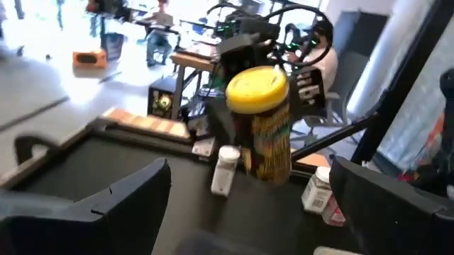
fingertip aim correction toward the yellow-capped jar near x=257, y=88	right by 1.2 centimeters / up by 2.5 centimeters
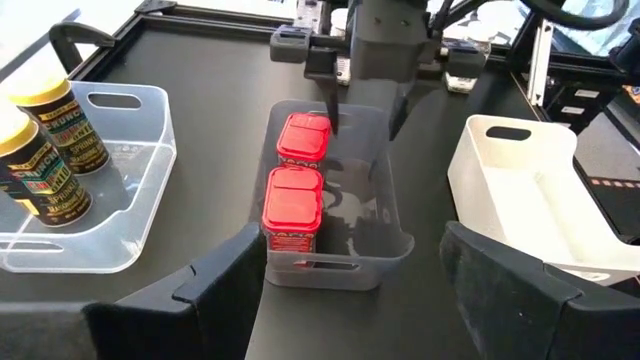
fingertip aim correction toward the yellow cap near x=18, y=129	left by 25.2 centimeters / up by 0.9 centimeters
